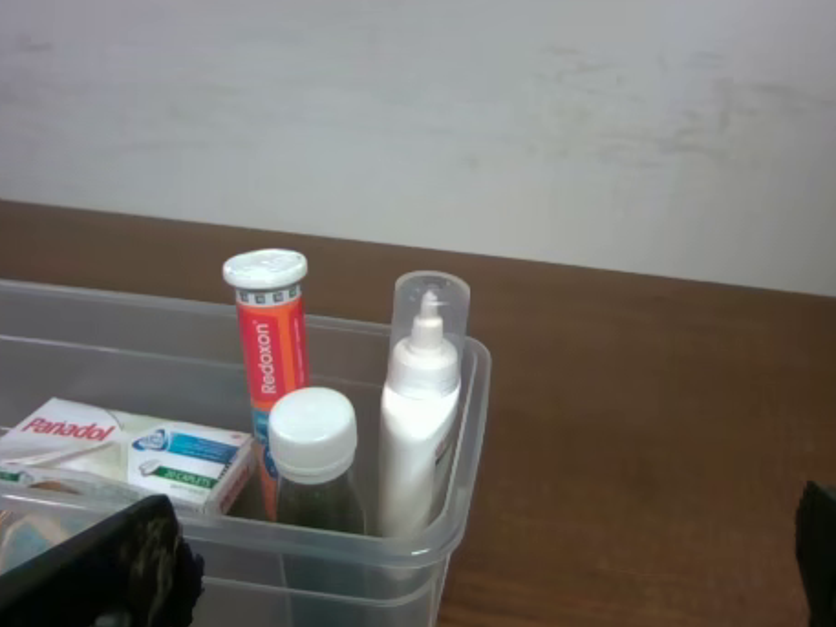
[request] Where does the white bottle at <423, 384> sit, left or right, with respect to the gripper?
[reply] Left.
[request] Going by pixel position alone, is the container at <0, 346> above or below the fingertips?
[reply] Above.
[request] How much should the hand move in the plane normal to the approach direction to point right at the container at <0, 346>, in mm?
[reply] 258 mm to the left; 82 mm down.
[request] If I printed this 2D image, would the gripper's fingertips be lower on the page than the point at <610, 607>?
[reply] No.
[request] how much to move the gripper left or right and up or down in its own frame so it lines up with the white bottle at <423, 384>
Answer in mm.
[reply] 17 mm to the left; 55 mm down.
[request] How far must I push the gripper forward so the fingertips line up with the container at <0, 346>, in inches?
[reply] Approx. 8.4 in.
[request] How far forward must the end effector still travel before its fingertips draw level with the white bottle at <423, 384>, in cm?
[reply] Approx. 13.3 cm.
